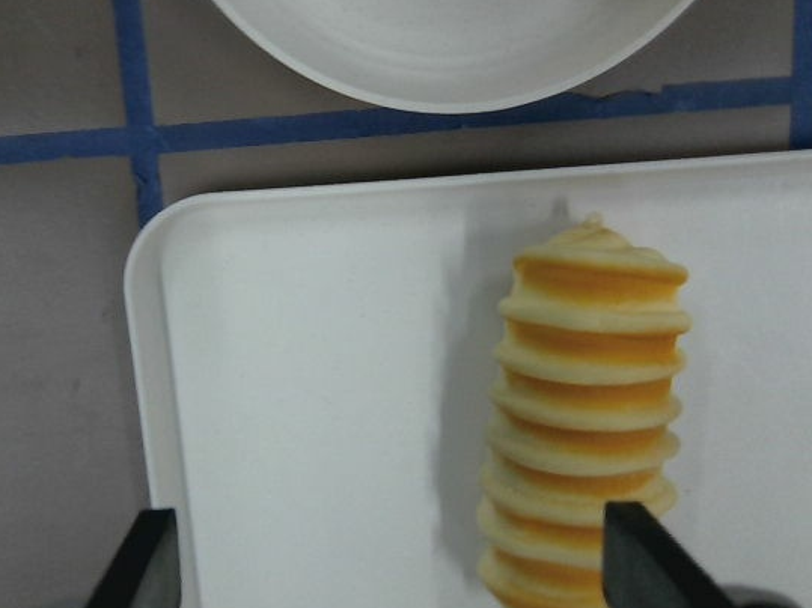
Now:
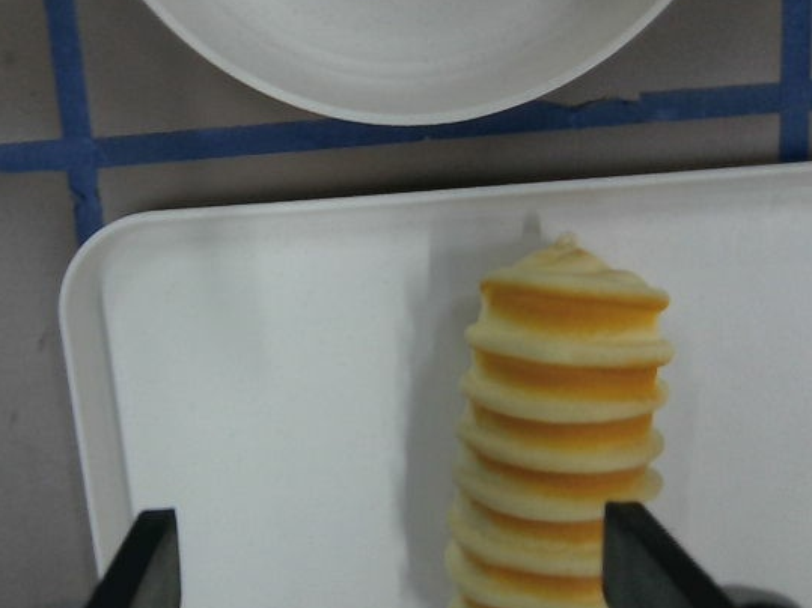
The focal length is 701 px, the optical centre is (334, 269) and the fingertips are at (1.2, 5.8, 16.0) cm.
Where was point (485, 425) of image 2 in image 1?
[518, 388]
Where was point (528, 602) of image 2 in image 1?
[555, 551]
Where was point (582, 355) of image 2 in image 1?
[608, 324]
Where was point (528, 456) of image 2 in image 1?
[558, 416]
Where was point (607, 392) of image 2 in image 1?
[631, 357]
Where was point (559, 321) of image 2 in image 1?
[587, 292]
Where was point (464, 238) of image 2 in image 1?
[497, 218]
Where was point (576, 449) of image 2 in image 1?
[602, 409]
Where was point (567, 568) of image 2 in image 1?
[592, 519]
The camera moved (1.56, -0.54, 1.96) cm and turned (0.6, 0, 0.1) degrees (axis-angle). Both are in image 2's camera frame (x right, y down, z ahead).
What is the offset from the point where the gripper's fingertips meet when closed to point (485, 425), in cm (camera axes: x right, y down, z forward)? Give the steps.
Same point in image 1: (518, 388)
Lens distortion: small
With the camera's turn undone = (518, 388) rotated by (-0.6, 0, -0.1) degrees = (519, 395)
Disparity in x = 519 - 485 = 34 px
Pixels from centre = 519 - 334 = 185 px
Depth = (focal length * move right - pixels from centre * move ahead) / disparity = (701 * 1.56 - 185 * 1.96) / 34 = (1093.56 - 362.6) / 34 = 730.96 / 34 = 21.5 cm
Right of the camera = (x - centre x) * depth / focal length = (485 - 334) * 21.5 / 701 = 4.6 cm
Down from the camera = (y - centre y) * depth / focal length = (425 - 269) * 21.5 / 701 = 4.8 cm
From the fingertips = (right, down, depth) - fingertips = (4.6, 4.8, 21.5) - (1.2, 5.8, 16.0) = (3.4, -1.0, 5.5) cm
Is that point where the fingertips would close? no
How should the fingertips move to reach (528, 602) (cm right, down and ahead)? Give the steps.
Same point in image 1: (555, 551)
Lens distortion: small
With the camera's turn undone = (555, 551) rotated by (-0.6, 0, -0.1) degrees = (556, 559)
Disparity in y = 559 - 602 = -43 px
Pixels from centre = 559 - 269 = 290 px
Depth = (focal length * move down - pixels from centre * move ahead) / disparity = (701 * (-0.54) - 290 * 1.96) / (-43) = (-378.54 - 568.4) / (-43) = -946.94 / (-43) = 22.0 cm
Right of the camera = (x - centre x) * depth / focal length = (528 - 334) * 22.0 / 701 = 6.1 cm
Down from the camera = (y - centre y) * depth / focal length = (602 - 269) * 22.0 / 701 = 10.5 cm
From the fingertips = (right, down, depth) - fingertips = (6.1, 10.5, 22.0) - (1.2, 5.8, 16.0) = (4.9, 4.7, 6.0) cm
Is that point where the fingertips would close? no
